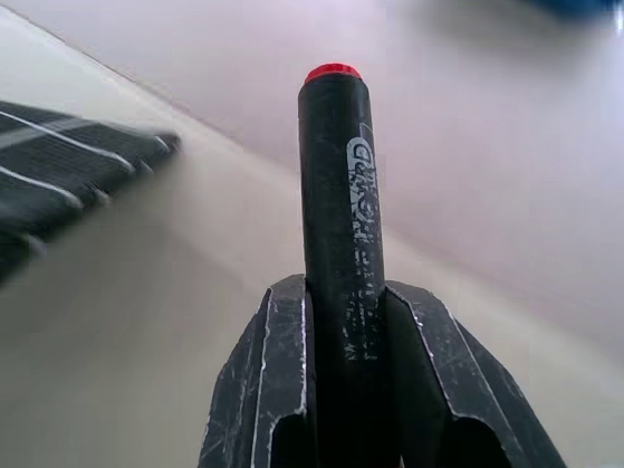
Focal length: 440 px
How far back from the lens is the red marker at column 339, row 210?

3.6 inches

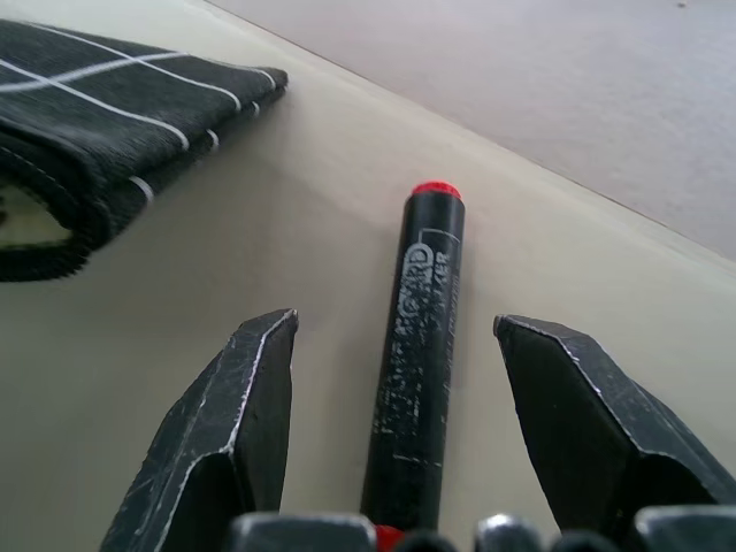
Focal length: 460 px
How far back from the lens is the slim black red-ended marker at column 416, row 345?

4.7 inches

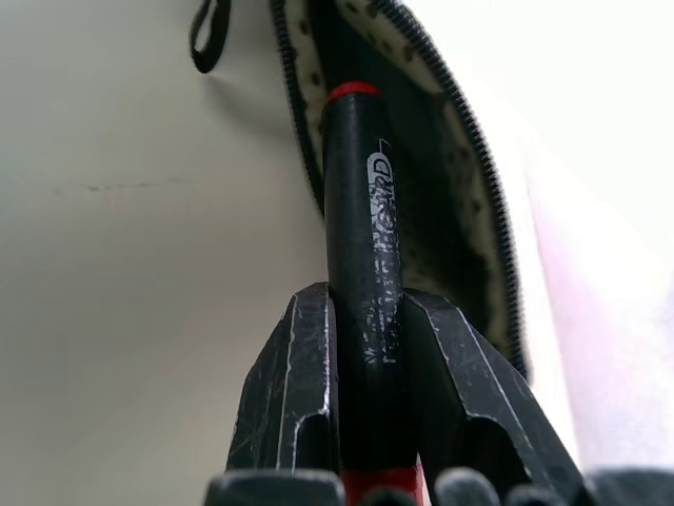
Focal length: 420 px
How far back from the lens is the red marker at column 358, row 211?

3.9 inches

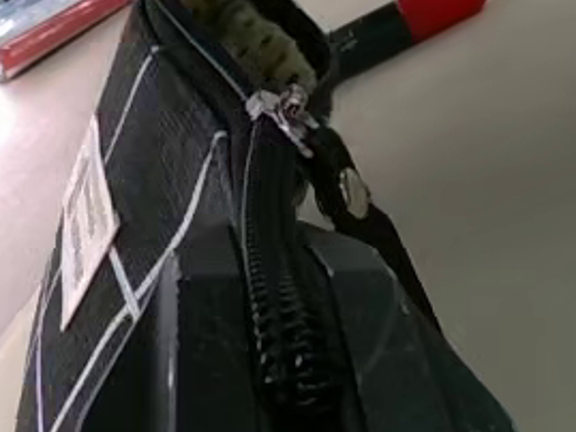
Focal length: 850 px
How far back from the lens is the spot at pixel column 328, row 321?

2.9 inches

